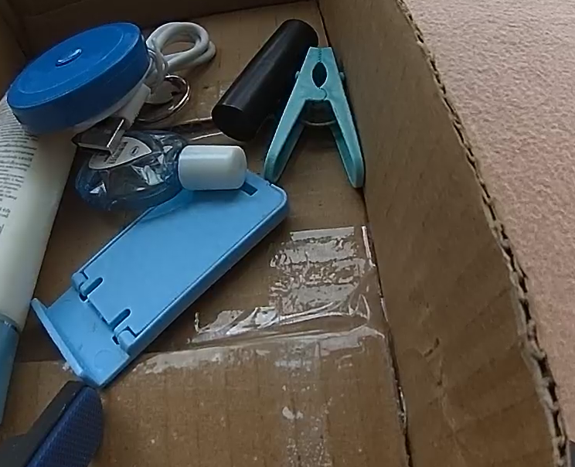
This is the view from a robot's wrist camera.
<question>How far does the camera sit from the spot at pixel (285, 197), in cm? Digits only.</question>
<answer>13.4</answer>
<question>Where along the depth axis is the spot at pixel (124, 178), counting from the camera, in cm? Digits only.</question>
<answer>13.8</answer>
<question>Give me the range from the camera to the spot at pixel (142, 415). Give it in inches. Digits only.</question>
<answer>4.4</answer>
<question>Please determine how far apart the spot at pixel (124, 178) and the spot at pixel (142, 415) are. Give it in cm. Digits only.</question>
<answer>6.9</answer>
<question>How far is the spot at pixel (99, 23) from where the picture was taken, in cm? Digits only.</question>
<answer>20.3</answer>
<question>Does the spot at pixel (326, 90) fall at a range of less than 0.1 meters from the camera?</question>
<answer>No.</answer>
